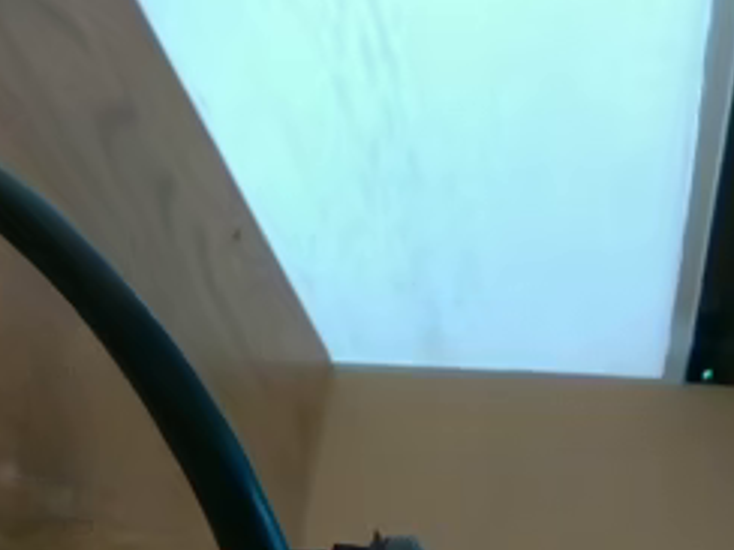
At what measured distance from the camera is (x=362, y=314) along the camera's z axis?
990 mm

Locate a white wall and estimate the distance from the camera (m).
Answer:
(404,7), 0.611 m

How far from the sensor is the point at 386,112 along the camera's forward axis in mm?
704

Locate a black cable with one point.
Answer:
[76, 293]

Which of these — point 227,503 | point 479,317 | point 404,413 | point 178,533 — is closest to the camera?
point 227,503

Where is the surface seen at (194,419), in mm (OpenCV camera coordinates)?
(-14, 11, 78)

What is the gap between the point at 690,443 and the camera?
3.236ft

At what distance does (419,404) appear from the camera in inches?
41.40

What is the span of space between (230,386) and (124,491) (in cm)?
18.7

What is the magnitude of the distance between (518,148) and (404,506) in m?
0.43

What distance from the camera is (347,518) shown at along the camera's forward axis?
1003mm

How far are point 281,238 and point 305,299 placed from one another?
0.11m

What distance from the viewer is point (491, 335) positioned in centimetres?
99.5

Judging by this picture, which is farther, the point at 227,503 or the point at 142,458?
the point at 142,458

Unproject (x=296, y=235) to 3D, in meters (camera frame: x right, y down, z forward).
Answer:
(-0.063, -0.035, 0.868)

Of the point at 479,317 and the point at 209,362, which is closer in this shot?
the point at 209,362

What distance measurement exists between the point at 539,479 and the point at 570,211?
32.7cm

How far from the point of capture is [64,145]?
545mm

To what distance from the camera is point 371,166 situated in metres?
0.76
